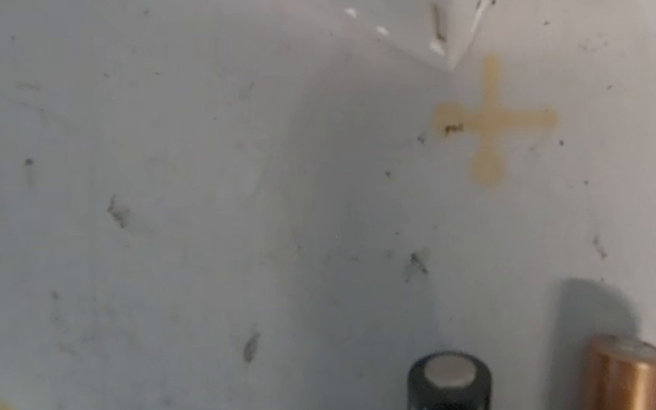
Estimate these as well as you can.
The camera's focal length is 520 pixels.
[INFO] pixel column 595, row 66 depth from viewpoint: 0.09 m
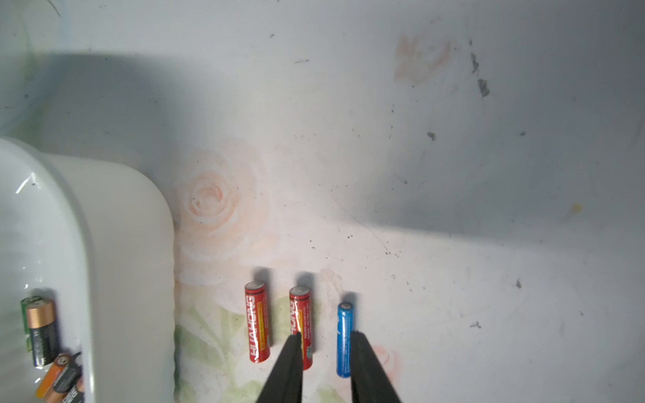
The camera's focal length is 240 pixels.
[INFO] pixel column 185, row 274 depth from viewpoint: 0.17 m
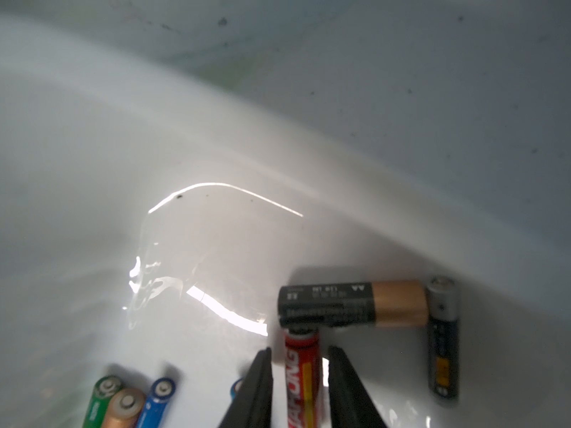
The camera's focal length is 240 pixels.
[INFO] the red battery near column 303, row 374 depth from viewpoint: 0.08 m
